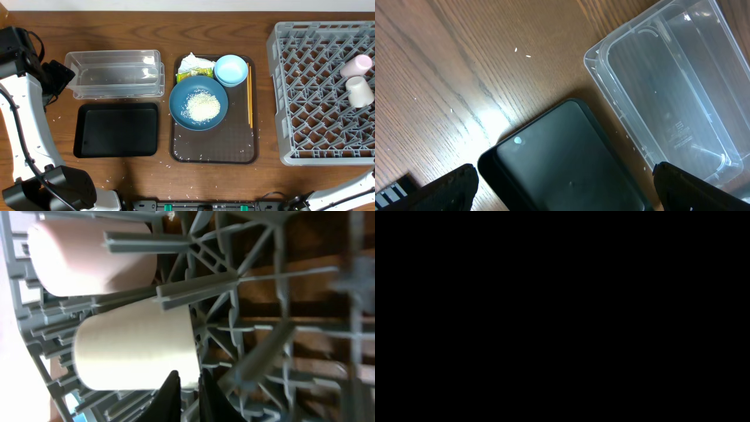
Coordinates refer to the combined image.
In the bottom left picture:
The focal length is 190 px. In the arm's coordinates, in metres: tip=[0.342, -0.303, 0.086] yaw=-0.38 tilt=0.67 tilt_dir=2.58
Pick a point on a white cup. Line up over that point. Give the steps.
White cup: pixel (134, 349)
Where the gripper would land: (250, 331)
Offset right in the image ~ -0.039 m
Offset up in the image ~ 0.007 m (measured in the arm's xy plane; from this camera angle, the point appears below the landing spot)
Image right, in the arm's axes = (cos(yaw), sin(yaw)) = (cos(-0.38), sin(-0.38)) = (0.929, -0.371)
Image up, in the arm's axes = (-sin(yaw), cos(yaw)) = (0.371, 0.929)
Move = offset right * image right + offset up * image up = -0.039 * (0.929, -0.371) + 0.007 * (0.371, 0.929) = (-0.034, 0.021) m
Goal = tip + move = (0.342, -0.303) + (-0.034, 0.021) = (0.308, -0.282) m
Length of the move = sqrt((-0.034)**2 + 0.021**2) = 0.040 m
Lined up to begin with (within 0.02 m)? 0.040 >= 0.02, so no
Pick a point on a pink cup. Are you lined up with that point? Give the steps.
Pink cup: pixel (94, 258)
Where the gripper would land: (250, 331)
Offset right in the image ~ -0.094 m
Offset up in the image ~ 0.058 m
Image right, in the arm's axes = (cos(yaw), sin(yaw)) = (cos(-0.38), sin(-0.38)) = (0.929, -0.371)
Image up, in the arm's axes = (-sin(yaw), cos(yaw)) = (0.371, 0.929)
Move = offset right * image right + offset up * image up = -0.094 * (0.929, -0.371) + 0.058 * (0.371, 0.929) = (-0.066, 0.089) m
Goal = tip + move = (0.342, -0.303) + (-0.066, 0.089) = (0.276, -0.214) m
Length of the move = sqrt((-0.066)**2 + 0.089**2) = 0.111 m
Lined up (within 0.02 m)? 0.111 >= 0.02, so no
